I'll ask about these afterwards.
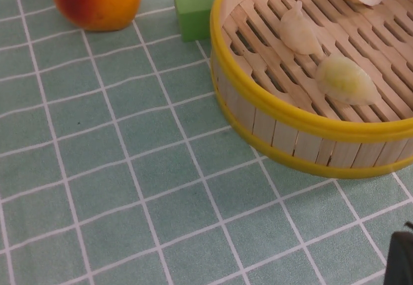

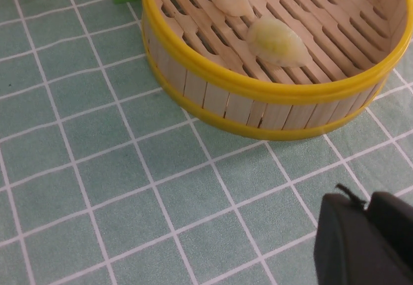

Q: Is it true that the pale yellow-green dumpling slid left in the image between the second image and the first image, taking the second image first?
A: no
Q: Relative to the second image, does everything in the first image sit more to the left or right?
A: right
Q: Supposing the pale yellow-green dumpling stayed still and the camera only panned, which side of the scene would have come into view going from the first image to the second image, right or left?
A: right
